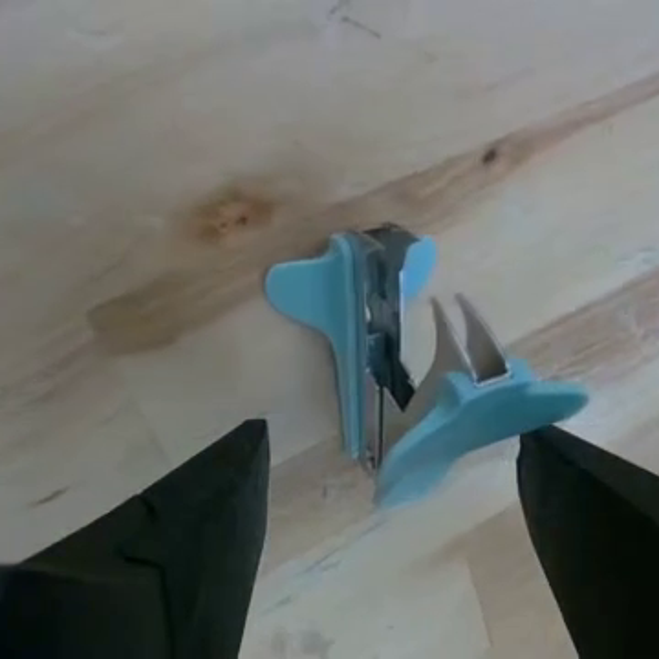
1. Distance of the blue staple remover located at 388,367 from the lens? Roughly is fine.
12 centimetres
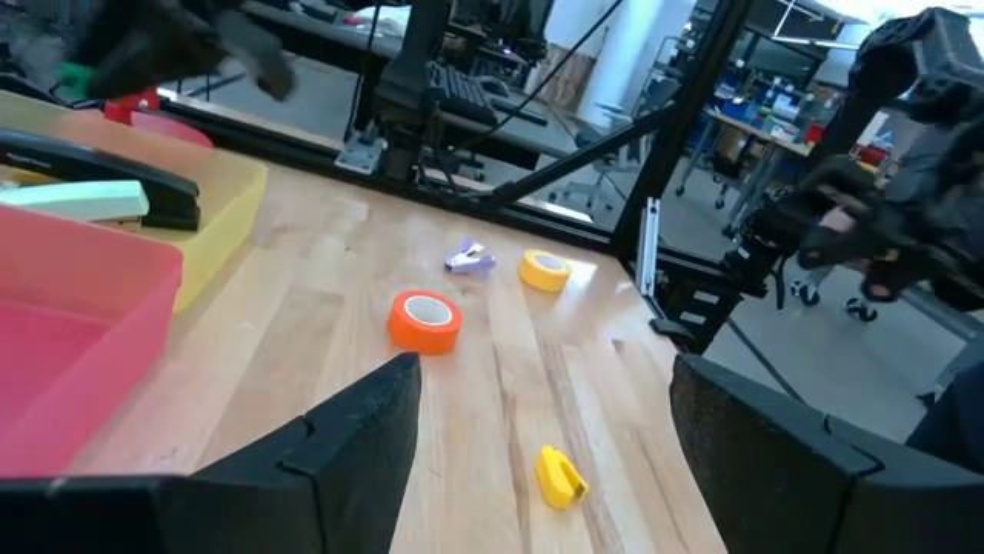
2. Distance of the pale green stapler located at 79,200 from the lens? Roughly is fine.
35 centimetres
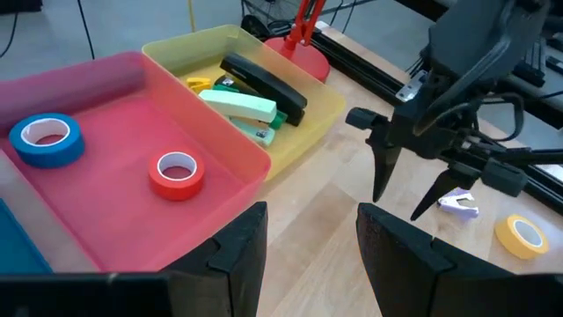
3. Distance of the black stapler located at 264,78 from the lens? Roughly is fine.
44 centimetres
